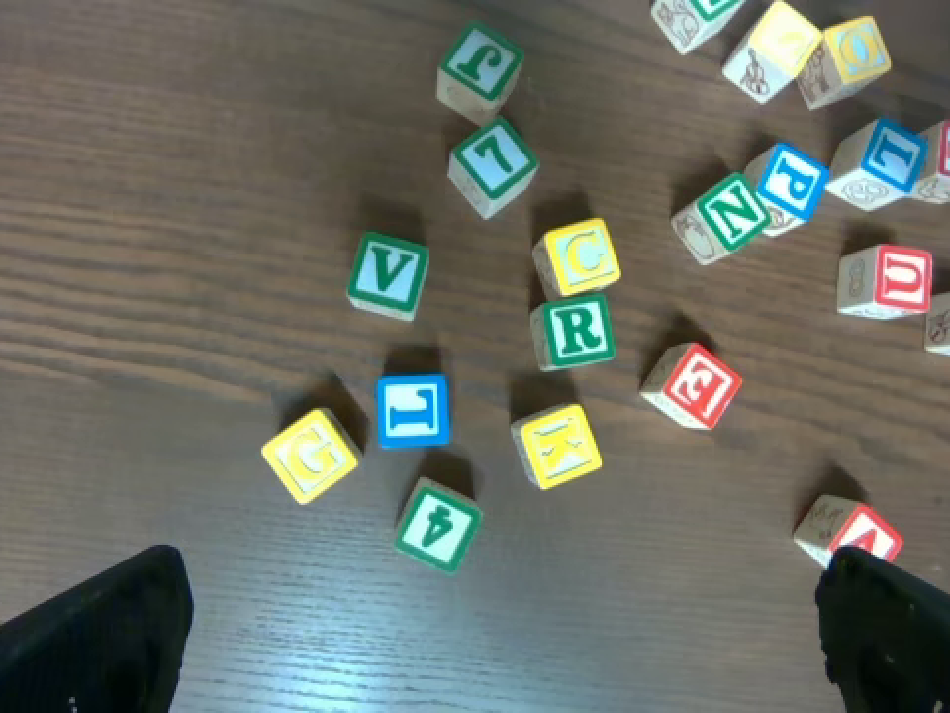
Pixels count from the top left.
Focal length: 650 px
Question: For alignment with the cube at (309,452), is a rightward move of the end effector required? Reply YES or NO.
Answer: NO.

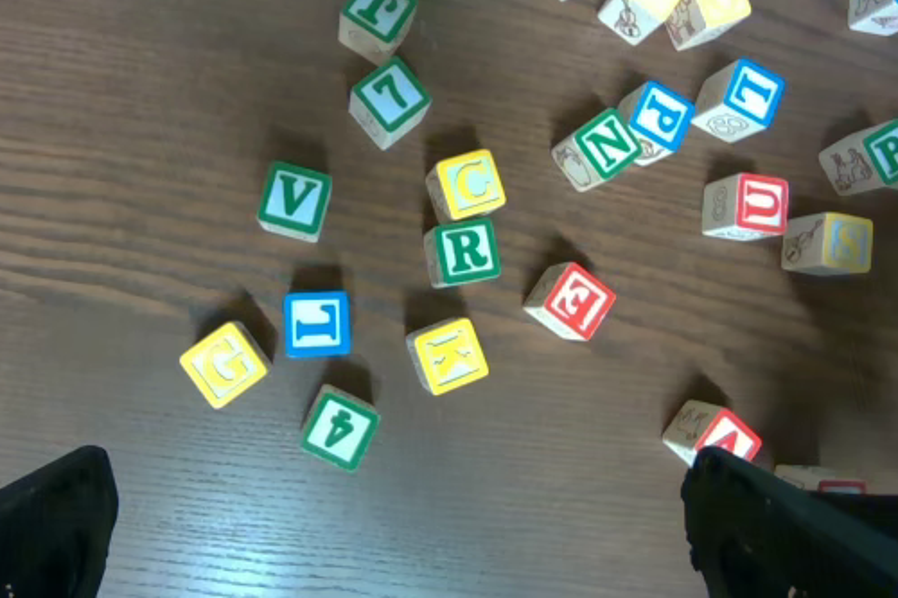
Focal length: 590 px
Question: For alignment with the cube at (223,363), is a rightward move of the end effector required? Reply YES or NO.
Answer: NO.

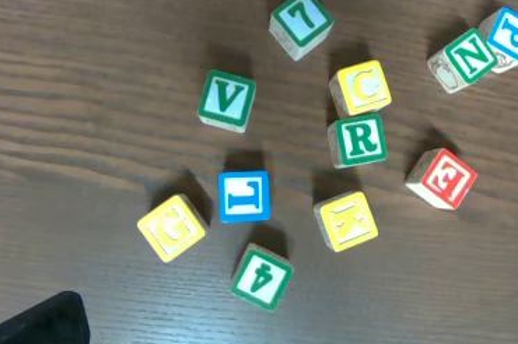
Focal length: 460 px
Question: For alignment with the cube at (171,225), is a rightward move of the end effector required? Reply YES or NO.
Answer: NO.

